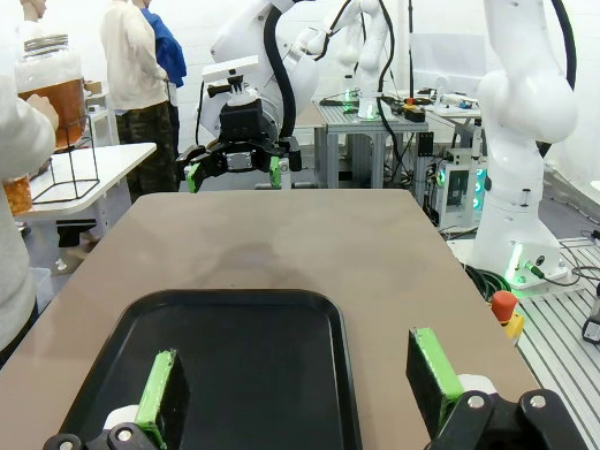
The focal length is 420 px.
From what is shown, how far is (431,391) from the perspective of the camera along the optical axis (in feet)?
0.358

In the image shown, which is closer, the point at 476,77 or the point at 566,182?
the point at 476,77

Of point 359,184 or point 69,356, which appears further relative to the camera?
point 359,184

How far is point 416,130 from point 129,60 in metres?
1.549

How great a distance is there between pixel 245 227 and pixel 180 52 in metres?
2.051

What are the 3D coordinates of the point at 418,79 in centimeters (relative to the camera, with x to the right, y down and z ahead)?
(73.9, -89.5, 241.2)

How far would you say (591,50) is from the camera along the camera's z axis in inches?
85.54

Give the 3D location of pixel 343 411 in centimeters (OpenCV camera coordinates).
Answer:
(4.0, 16.9, 35.2)

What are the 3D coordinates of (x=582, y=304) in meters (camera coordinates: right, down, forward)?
(0.536, 0.153, 0.657)

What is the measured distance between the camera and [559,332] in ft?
1.962

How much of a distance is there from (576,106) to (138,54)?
1.886 m

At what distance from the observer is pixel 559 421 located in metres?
0.081

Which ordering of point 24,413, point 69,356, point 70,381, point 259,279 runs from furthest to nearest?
point 259,279, point 69,356, point 70,381, point 24,413

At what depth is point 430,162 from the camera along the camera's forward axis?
7.722ft

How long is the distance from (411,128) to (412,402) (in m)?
1.972

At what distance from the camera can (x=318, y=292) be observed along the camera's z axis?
507 millimetres

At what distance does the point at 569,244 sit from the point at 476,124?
183.8 cm

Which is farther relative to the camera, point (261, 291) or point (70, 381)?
point (261, 291)

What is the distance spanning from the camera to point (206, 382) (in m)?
0.392

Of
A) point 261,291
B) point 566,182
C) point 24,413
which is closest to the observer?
point 24,413

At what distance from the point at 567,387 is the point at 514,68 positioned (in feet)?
1.607

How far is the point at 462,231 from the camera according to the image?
2425mm

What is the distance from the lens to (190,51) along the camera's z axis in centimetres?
339.2
